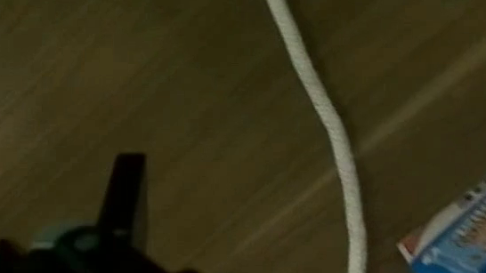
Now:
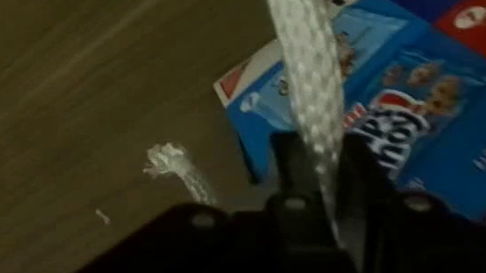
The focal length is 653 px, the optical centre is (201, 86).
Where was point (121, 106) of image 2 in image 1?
[313, 264]
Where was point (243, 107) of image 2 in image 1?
[425, 260]
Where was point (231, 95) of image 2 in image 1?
[414, 252]
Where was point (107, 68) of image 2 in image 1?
[300, 229]
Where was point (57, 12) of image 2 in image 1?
[258, 181]
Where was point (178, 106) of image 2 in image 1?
[364, 266]
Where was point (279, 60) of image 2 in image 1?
[454, 219]
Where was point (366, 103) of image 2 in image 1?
out of view
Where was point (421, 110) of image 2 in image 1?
out of view
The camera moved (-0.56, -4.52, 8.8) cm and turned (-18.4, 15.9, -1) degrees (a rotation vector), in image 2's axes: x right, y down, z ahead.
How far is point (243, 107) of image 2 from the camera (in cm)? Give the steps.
Match in image 1: (425, 260)
Lens distortion: small
With the camera's turn undone = (425, 260) rotated by (18.4, -15.9, 1) degrees = (229, 44)
Parallax in y = 44 - 107 = -63 px
Pixels from centre = 44 - 86 = -42 px
Depth = (focal length · move down - pixels from centre · move ahead) / parallax = (653 · (-4.52) - (-42) · 8.8) / (-63) = (-2951.56 - (-369.6)) / (-63) = -2581.96 / (-63) = 41.0 cm
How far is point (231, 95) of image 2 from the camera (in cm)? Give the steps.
Match in image 1: (414, 252)
Lens distortion: small
With the camera's turn undone = (414, 252) rotated by (18.4, -15.9, 1) degrees = (220, 37)
Parallax in y = 37 - 95 = -58 px
Pixels from centre = 37 - 86 = -49 px
Depth = (focal length · move down - pixels from centre · move ahead) / parallax = (653 · (-4.52) - (-49) · 8.8) / (-58) = (-2951.56 - (-431.2)) / (-58) = -2520.36 / (-58) = 43.5 cm
